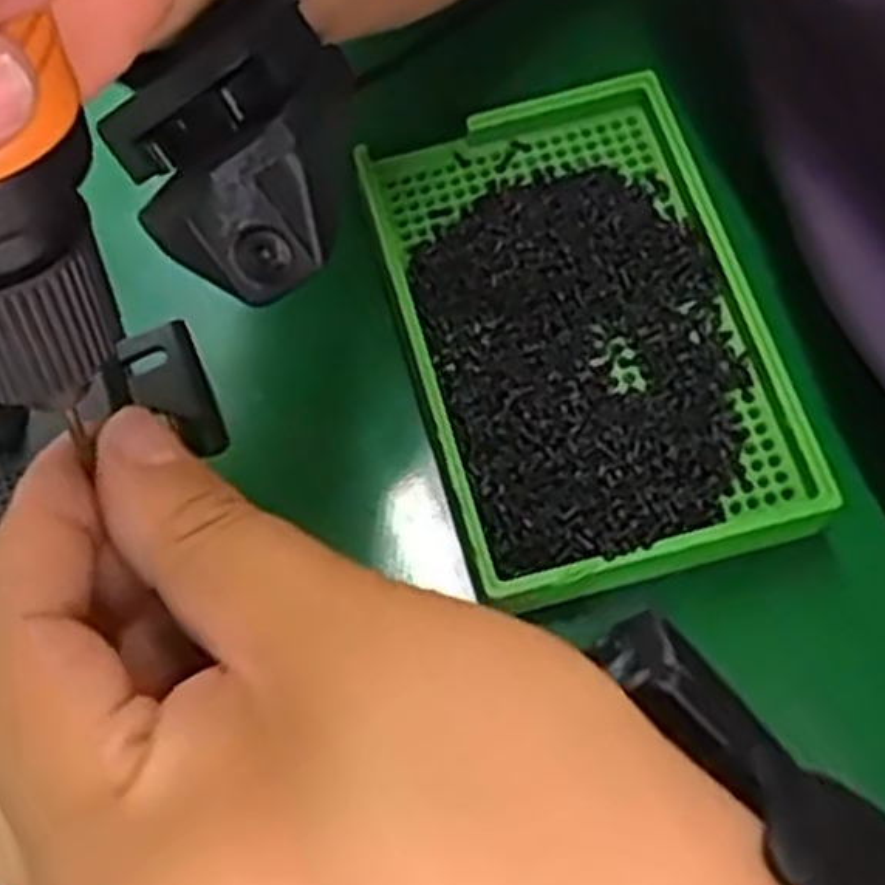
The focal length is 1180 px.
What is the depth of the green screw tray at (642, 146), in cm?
32.4
